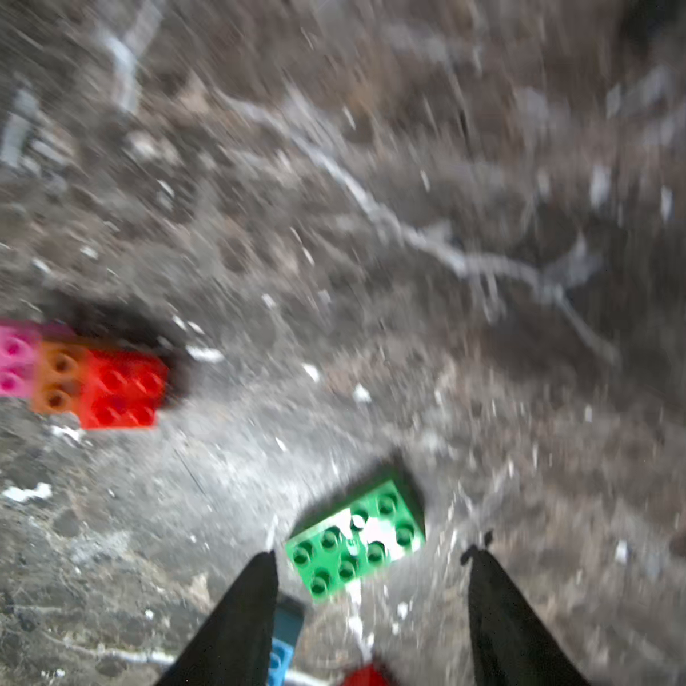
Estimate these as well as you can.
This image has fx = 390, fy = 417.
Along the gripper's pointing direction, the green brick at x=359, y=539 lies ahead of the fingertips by 0.066 m.
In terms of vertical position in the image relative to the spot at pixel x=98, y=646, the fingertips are further up.
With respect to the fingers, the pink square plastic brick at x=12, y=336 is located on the left.
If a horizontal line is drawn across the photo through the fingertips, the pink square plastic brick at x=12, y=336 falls above it.
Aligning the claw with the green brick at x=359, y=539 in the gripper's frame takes 0.005 m to the left and 0.070 m down.
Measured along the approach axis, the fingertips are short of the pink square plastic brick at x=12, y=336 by 0.101 m.
